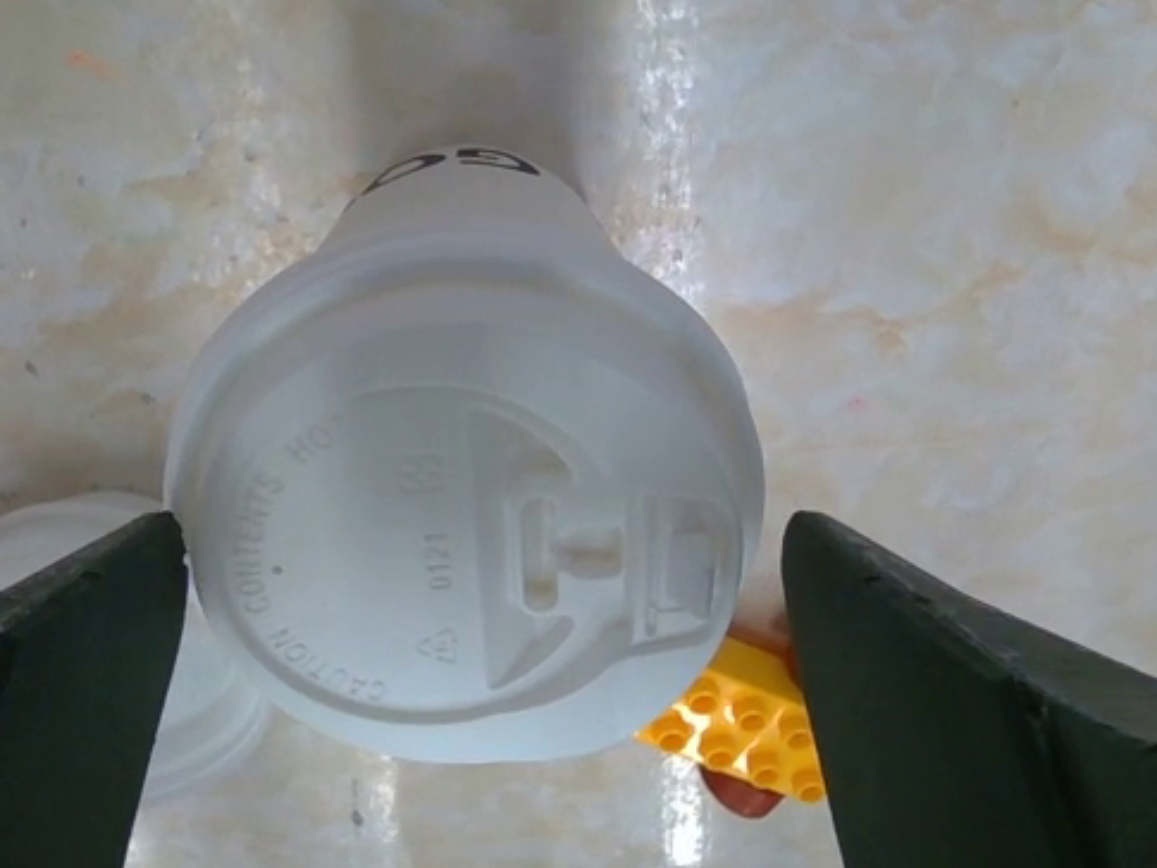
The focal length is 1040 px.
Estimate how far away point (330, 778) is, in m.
0.332
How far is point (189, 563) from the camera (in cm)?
14.9
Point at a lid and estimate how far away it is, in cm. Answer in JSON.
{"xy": [463, 463], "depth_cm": 13.6}
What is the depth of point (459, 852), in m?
0.351
